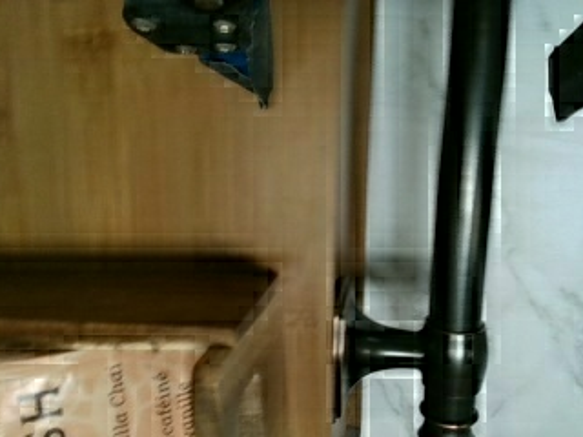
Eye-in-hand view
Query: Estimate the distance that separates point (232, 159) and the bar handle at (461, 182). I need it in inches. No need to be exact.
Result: 4 in.
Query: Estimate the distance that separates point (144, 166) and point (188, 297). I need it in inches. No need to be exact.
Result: 2 in.
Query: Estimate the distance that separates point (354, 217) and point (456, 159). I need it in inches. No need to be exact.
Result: 3 in.
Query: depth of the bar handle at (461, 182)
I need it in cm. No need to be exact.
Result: 21 cm.
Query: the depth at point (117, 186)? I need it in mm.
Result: 189 mm.
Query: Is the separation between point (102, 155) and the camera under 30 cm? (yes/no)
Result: Yes.
